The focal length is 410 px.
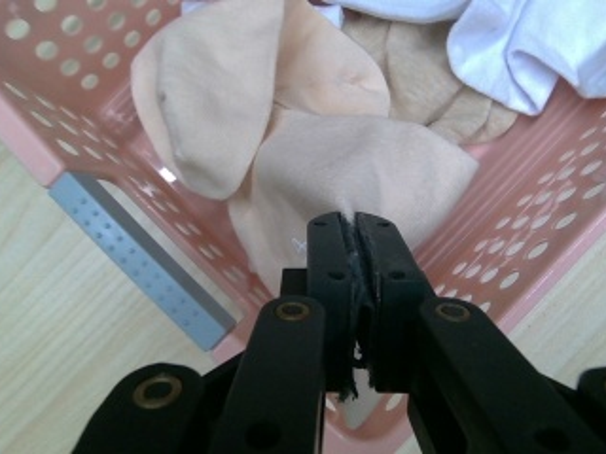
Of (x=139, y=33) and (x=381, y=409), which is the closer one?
(x=381, y=409)

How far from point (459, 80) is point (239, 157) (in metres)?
0.112

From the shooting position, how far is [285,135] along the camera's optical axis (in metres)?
0.173

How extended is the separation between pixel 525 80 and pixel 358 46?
0.087m

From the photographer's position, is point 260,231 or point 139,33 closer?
point 260,231

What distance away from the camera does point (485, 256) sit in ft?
0.590

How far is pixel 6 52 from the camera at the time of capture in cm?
16.1

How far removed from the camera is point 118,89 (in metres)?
0.221

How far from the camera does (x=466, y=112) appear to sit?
20.1 cm

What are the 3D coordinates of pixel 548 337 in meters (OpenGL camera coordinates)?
(0.130, -0.059, -0.214)

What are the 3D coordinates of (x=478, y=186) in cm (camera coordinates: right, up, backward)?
(9.3, 2.2, -21.4)

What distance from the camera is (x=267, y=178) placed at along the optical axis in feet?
0.559

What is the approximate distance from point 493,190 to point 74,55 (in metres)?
0.214

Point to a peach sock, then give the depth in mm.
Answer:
(366,171), 146 mm

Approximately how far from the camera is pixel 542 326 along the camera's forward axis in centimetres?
21.4

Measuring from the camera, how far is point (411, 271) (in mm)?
84

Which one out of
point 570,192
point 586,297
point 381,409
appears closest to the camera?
point 381,409

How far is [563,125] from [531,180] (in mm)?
39

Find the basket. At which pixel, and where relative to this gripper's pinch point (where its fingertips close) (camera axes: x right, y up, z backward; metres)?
[563,190], offset (0.097, 0.023, -0.055)

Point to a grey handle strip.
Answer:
[139,256]
